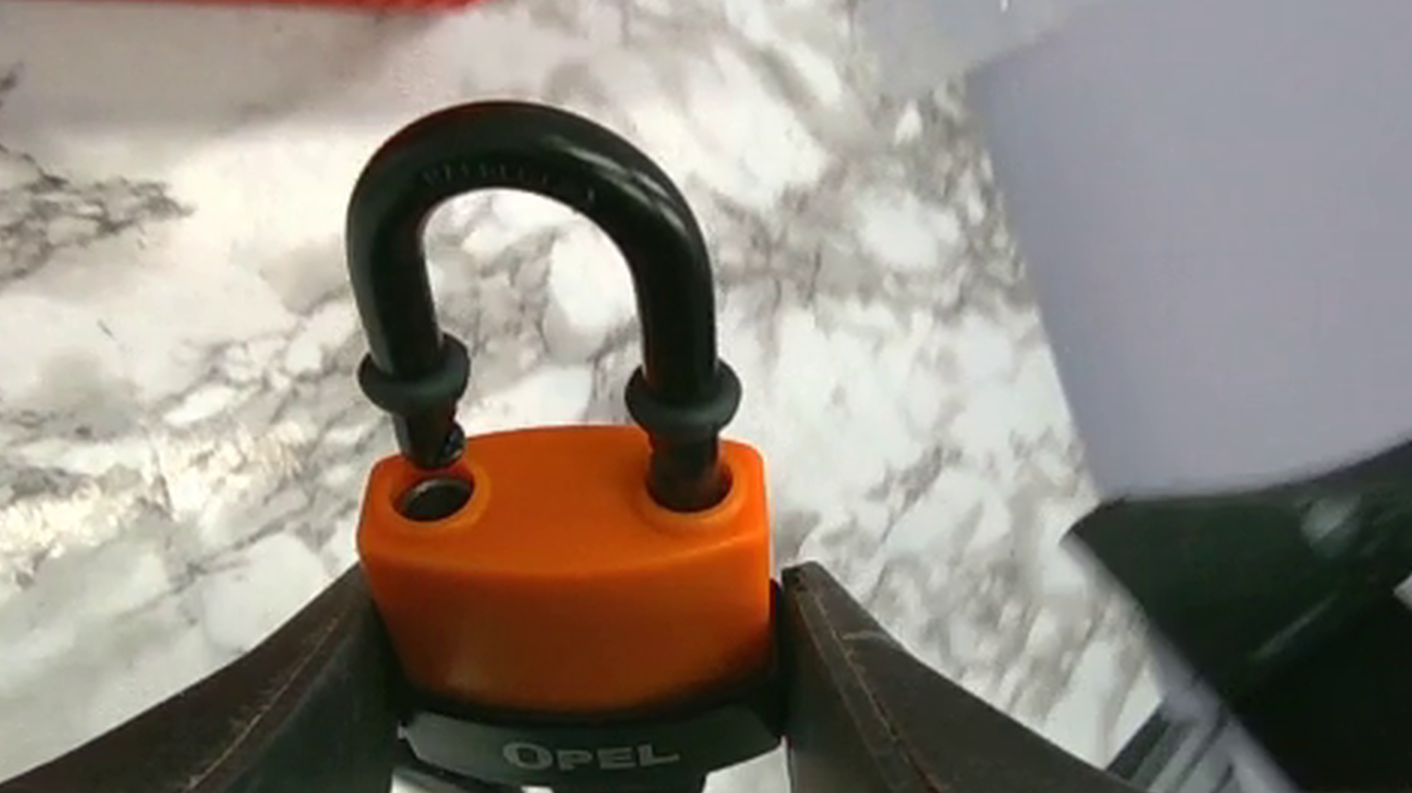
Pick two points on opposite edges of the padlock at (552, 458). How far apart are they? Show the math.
Real span ≈ 3.9 cm
Endpoints: (376, 469), (749, 447)
Apparent span = sqrt((749 - 376)^2 + (469 - 447)^2) = 374 px
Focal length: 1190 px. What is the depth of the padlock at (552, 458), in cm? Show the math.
Depth = focal length * real span / apparent span = 1190 * 3.9 / 374 = 12.4 cm
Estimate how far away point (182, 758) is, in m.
0.085
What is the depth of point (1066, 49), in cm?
75.4
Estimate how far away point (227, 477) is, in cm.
34.5
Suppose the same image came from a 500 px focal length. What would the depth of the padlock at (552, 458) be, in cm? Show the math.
Depth = focal length * real span / apparent span = 500 * 3.9 / 374 = 5.2 cm
